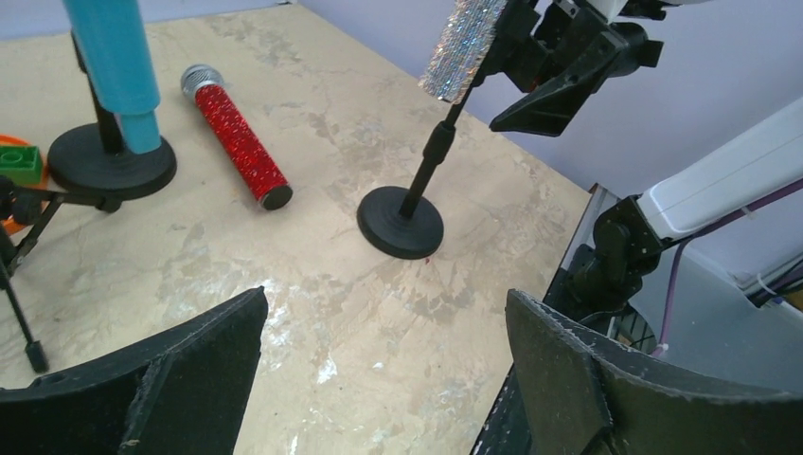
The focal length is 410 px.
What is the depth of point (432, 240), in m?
0.49
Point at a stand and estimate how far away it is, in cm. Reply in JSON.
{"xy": [96, 168], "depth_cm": 39.4}
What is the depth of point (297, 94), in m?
0.62
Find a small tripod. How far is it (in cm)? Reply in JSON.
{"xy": [21, 199], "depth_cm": 27.5}
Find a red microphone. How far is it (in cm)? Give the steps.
Pixel: (202, 80)
Endpoints: (223, 145), (249, 127)
Size in pixels = sqrt((249 - 223)**2 + (145 - 127)**2) = 32 px
Physical size ~ 3.7 cm
Distance = focal length * physical size / size in pixels = 410 * 3.7 / 32 = 47.4 cm
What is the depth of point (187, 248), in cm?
38.8
